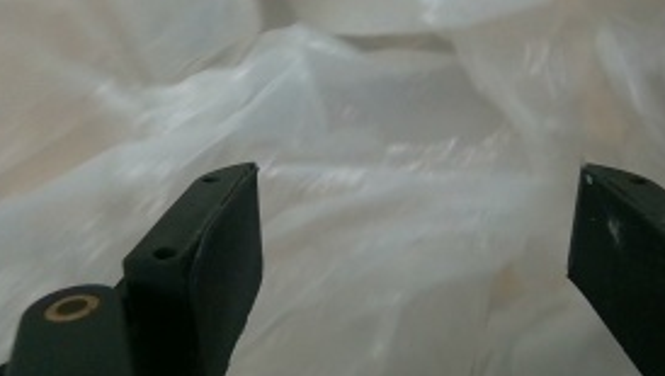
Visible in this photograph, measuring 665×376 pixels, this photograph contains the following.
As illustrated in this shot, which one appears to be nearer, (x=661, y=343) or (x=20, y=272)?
(x=661, y=343)

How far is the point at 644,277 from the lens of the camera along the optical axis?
85mm

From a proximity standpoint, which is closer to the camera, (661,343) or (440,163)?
(661,343)

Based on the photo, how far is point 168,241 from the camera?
0.084 meters

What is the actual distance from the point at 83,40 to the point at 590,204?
11.06 inches

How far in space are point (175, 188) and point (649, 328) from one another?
10.77 inches

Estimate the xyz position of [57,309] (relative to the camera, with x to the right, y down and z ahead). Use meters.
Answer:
(-0.038, 0.017, 0.075)

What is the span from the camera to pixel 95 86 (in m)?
0.306

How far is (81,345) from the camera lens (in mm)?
67

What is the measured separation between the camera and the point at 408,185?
0.310m

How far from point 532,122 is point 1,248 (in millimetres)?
332

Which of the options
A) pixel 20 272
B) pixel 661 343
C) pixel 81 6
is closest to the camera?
pixel 661 343

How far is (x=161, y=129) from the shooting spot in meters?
0.314

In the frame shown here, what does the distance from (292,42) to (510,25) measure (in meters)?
0.124

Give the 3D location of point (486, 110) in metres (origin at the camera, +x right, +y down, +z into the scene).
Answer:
(0.091, -0.046, 0.304)

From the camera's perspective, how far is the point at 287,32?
297 mm

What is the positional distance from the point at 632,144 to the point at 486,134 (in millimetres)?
84

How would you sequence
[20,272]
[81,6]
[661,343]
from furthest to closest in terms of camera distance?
1. [20,272]
2. [81,6]
3. [661,343]

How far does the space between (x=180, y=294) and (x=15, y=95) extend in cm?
28.7

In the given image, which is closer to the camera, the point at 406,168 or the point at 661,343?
the point at 661,343

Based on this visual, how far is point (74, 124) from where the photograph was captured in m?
0.314

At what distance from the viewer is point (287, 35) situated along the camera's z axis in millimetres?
297

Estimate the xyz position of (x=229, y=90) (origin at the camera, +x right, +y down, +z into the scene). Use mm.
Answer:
(-59, -56, 307)
